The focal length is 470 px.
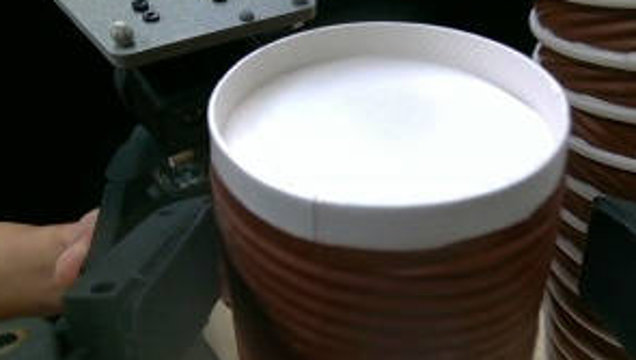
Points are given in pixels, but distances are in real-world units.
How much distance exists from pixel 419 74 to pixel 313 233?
4.5 centimetres

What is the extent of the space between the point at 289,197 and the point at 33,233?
335 millimetres

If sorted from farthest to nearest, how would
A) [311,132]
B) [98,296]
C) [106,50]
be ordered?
[106,50], [311,132], [98,296]

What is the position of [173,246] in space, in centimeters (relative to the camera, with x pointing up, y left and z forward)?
(-1.1, 2.3, 7.8)

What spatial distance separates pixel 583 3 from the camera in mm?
109

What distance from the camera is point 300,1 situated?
15.4 cm

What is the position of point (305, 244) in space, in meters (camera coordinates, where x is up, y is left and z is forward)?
(-0.010, 0.002, 0.074)

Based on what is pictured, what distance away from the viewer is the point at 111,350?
0.065m

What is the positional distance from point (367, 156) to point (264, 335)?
0.043 m

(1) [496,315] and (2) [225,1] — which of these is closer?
(1) [496,315]

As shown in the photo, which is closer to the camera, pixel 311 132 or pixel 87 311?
pixel 87 311

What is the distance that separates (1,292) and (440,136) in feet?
1.219

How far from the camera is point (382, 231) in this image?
0.069 meters

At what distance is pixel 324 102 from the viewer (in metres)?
0.091

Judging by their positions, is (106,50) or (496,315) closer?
(496,315)

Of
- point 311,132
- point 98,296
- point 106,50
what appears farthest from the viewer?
point 106,50

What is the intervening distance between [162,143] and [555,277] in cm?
15.0

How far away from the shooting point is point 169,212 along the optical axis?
8.9cm

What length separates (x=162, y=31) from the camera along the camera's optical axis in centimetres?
14.3

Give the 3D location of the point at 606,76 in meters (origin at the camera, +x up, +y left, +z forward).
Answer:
(0.026, -0.072, 0.111)

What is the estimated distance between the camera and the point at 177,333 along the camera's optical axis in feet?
0.252

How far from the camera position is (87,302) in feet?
0.211
